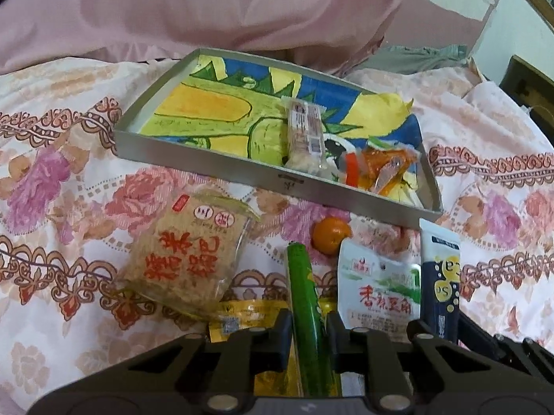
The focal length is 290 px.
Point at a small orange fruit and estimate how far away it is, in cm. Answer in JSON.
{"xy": [332, 230], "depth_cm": 25.4}
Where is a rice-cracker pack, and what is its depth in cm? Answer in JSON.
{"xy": [188, 257], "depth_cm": 19.3}
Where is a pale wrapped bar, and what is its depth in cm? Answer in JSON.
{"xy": [304, 134], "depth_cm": 29.6}
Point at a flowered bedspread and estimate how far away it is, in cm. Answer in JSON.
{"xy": [524, 217], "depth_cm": 36.2}
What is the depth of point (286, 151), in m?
0.32
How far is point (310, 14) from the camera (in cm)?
43.3
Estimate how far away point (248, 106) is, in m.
0.35
